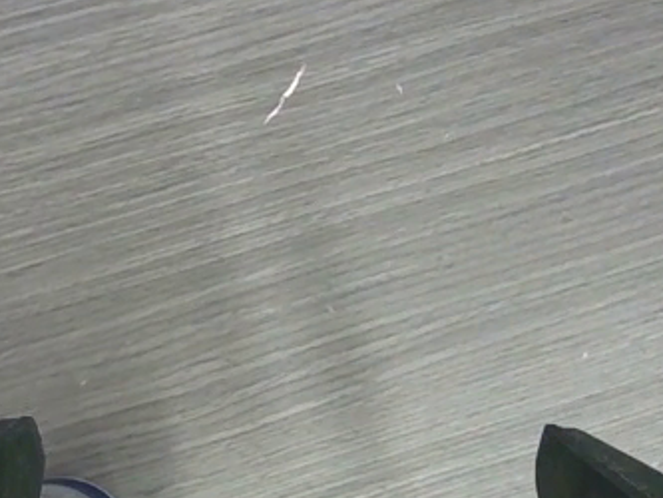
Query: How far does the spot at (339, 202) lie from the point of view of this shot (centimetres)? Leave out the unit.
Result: 32.0
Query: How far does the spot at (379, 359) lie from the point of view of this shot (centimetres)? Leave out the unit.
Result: 31.5
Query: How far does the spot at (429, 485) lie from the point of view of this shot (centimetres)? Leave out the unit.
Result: 31.1
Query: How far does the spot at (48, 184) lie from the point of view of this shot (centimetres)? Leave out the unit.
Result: 31.0
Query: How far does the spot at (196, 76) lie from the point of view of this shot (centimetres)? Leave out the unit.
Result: 32.0
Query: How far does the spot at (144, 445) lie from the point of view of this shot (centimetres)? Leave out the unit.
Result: 30.2
